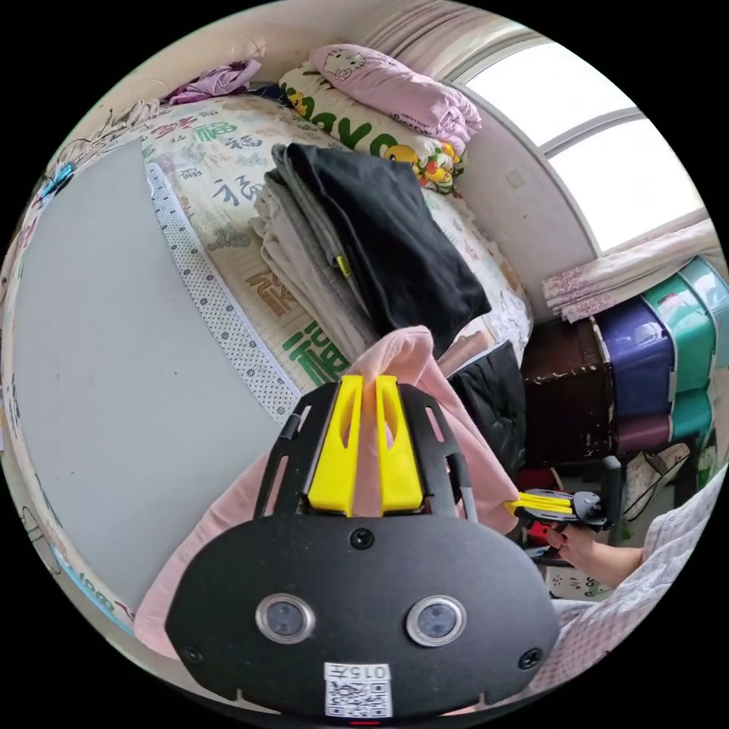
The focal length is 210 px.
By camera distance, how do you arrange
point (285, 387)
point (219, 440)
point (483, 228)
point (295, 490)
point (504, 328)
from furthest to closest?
point (483, 228) > point (504, 328) > point (285, 387) > point (219, 440) > point (295, 490)

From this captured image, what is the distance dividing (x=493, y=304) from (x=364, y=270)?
0.629 meters

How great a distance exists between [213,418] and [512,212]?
1411mm

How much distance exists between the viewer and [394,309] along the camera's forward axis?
0.257 metres

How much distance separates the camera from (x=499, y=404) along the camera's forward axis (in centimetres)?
32.7

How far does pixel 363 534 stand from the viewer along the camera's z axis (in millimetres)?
48

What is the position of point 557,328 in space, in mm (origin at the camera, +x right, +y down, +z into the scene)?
(990, -231, 834)

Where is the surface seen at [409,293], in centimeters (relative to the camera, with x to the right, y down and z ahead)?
(5.6, -10.4, 26.5)

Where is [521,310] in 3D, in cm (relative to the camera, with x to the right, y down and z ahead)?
(66.6, -26.6, 75.8)

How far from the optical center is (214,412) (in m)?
0.198

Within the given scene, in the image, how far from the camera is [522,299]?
878 mm

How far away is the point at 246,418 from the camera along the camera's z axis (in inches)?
8.51

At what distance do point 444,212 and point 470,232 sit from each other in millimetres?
165

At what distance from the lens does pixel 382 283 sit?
0.248 m

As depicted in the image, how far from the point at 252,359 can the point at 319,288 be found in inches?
4.89

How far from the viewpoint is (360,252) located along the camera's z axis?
229 mm

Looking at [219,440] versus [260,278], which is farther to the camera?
[260,278]

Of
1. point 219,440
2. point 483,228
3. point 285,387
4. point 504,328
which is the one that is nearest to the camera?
point 219,440

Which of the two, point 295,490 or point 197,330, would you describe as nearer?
point 295,490

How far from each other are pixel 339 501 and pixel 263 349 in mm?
230

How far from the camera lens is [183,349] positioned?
19.2 cm

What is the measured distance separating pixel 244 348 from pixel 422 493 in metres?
0.246

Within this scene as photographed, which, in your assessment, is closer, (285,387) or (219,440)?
(219,440)
